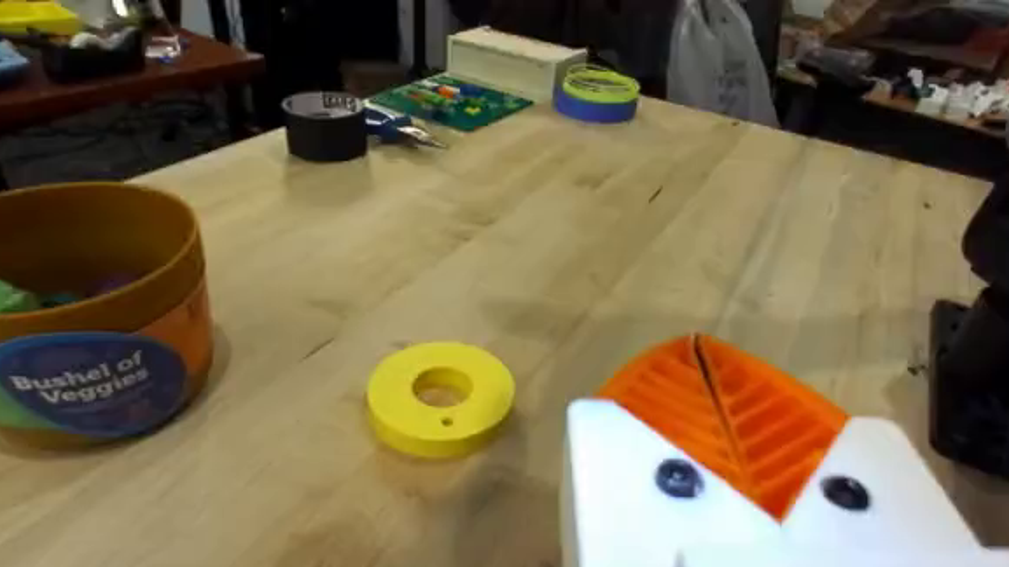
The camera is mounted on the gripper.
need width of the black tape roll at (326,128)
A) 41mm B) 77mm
B

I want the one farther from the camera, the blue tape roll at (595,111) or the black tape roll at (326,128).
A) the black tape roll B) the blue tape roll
B

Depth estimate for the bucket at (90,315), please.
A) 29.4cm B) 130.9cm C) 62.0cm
A

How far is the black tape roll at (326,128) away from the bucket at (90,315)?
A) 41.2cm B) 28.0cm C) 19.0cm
A

